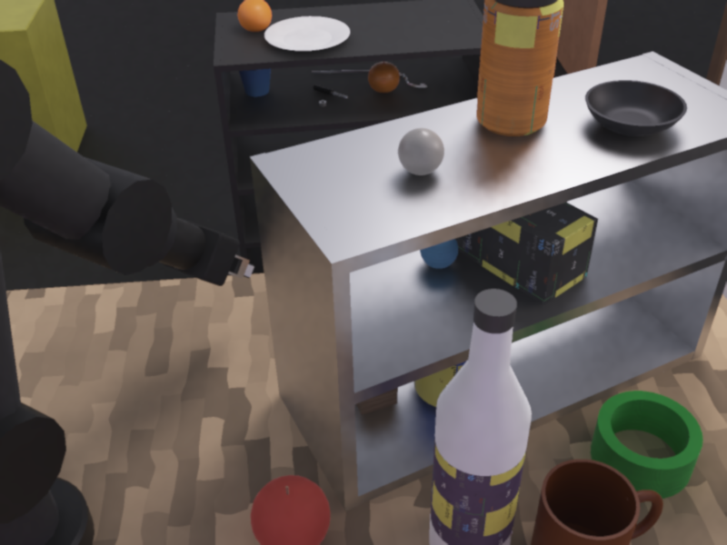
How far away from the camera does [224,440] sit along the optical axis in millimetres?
871

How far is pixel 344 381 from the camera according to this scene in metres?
0.69

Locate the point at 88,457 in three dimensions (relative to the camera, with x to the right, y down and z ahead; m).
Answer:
(-0.291, 0.196, 0.856)

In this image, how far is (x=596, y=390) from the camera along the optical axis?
898 mm

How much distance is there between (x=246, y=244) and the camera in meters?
2.11

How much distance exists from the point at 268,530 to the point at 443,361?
0.715ft

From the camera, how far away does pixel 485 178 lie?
69.0 cm

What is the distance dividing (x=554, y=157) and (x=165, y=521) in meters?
0.51

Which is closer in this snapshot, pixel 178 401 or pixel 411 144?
pixel 411 144

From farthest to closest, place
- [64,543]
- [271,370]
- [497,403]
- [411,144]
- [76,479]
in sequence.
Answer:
[271,370], [76,479], [64,543], [411,144], [497,403]

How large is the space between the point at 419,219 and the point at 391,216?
23 mm

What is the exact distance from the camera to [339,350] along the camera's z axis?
2.166 feet

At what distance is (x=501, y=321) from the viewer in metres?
0.57

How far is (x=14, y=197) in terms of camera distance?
62.3 cm

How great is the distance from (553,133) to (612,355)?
31.6 cm

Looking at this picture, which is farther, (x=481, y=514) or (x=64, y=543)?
(x=64, y=543)

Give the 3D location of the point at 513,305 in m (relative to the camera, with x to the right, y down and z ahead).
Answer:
(0.108, 0.024, 0.578)
